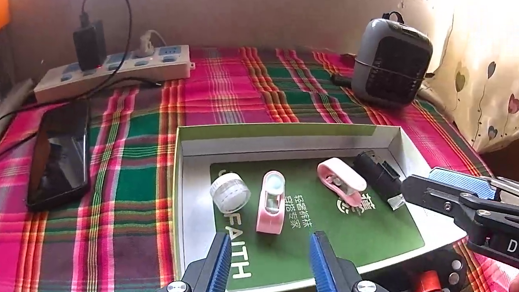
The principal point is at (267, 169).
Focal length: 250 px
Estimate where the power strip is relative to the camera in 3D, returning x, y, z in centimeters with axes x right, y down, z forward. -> (-14.0, -15.1, 30.6)
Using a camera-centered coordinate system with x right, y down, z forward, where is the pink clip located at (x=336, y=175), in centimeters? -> (5.8, 0.1, 21.4)
